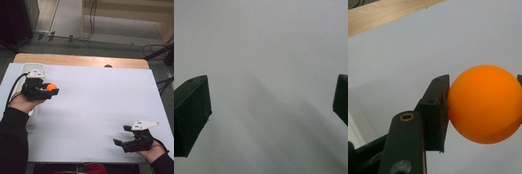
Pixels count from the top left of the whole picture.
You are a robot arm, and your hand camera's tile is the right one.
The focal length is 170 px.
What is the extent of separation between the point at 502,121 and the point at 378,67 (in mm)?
248

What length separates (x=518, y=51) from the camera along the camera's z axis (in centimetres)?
29.1

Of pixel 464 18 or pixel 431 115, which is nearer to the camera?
pixel 431 115

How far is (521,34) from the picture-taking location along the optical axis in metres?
0.31

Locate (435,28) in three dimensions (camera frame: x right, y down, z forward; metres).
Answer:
(0.003, -0.112, 0.330)

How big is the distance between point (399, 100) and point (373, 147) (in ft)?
0.60

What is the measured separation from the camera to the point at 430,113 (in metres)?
0.08

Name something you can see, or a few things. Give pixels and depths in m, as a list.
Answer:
- orange ball [487, 103]: 0.077 m

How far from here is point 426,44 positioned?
30.8 centimetres

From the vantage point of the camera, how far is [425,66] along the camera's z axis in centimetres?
28.3

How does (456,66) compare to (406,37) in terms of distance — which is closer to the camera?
(456,66)

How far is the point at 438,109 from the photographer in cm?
7.7

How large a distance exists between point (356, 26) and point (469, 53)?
0.767 feet

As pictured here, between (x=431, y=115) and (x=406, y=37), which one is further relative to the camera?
(x=406, y=37)

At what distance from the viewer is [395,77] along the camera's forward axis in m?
0.28

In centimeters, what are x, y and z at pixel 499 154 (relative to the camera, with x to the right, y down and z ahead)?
(8.1, 8.5, 20.4)

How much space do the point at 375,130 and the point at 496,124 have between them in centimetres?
19.3

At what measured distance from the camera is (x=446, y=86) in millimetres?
98
